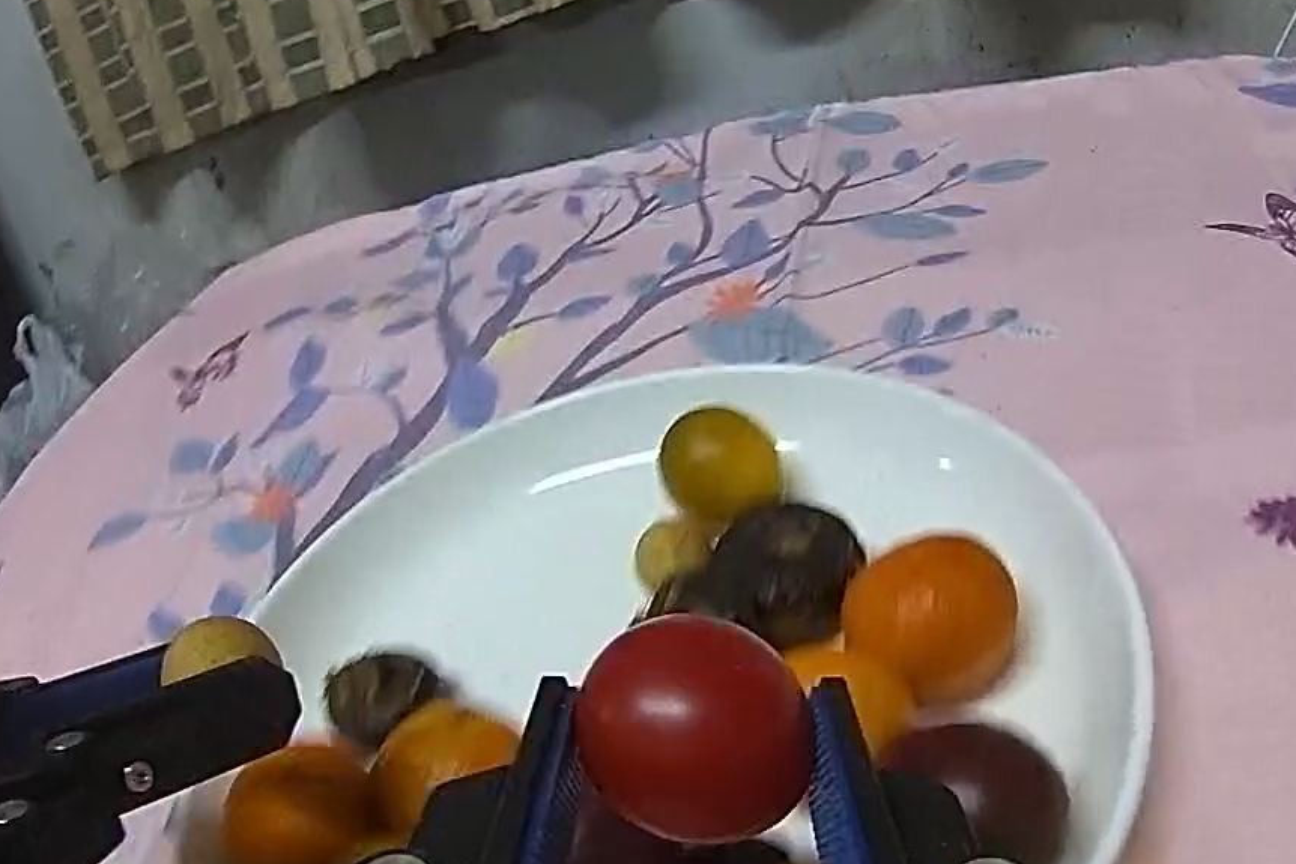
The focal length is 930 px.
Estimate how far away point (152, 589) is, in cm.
36.6
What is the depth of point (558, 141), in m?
1.071
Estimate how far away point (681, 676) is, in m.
0.109
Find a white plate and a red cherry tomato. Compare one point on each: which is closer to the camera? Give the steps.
White plate: pixel (492, 558), depth ≈ 30.8 cm
Red cherry tomato: pixel (684, 720), depth ≈ 10.6 cm
Depths: 10.6 < 30.8
Answer: red cherry tomato
